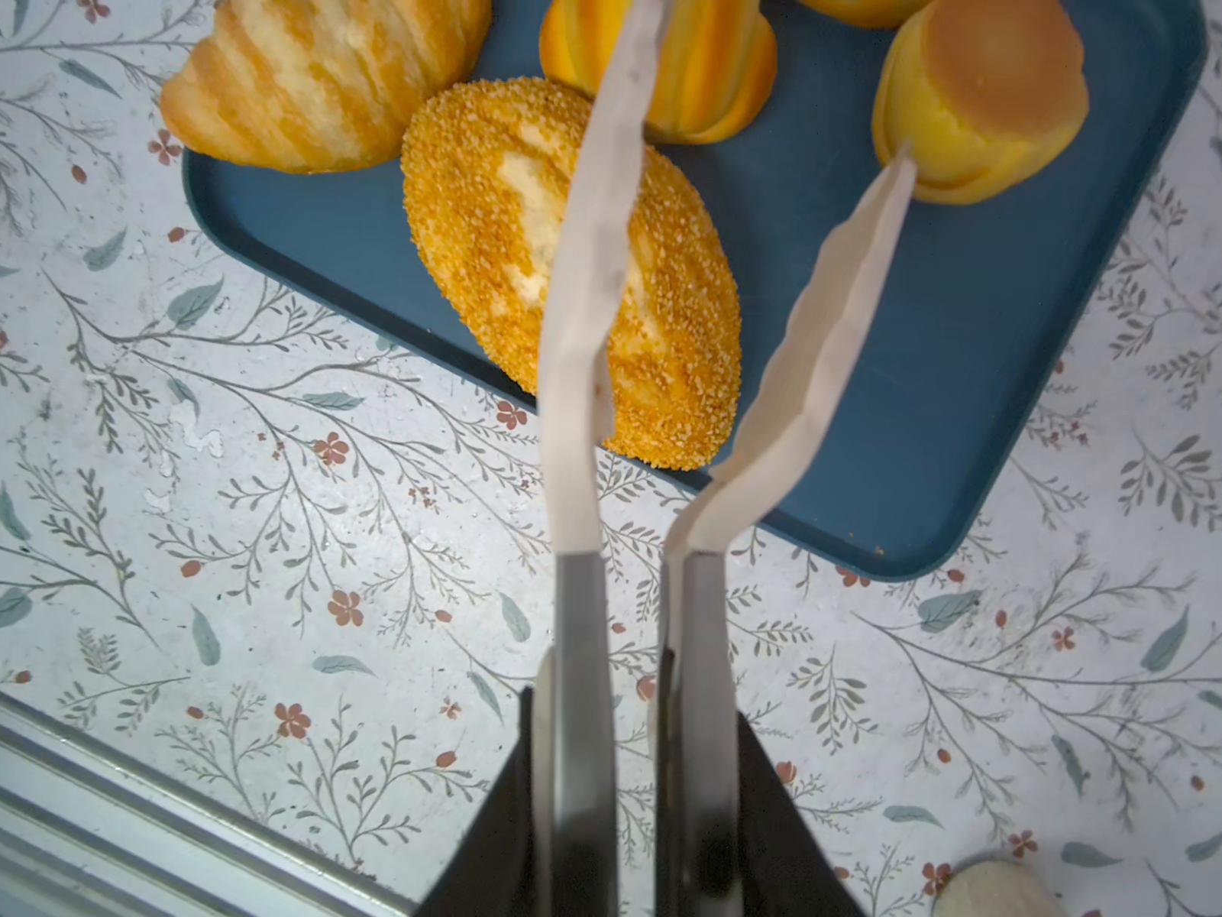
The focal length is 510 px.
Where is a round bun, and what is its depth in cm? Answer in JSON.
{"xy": [981, 96], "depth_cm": 16.7}
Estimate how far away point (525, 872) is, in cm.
6.3
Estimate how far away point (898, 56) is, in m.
0.17
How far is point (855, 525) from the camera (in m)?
0.24
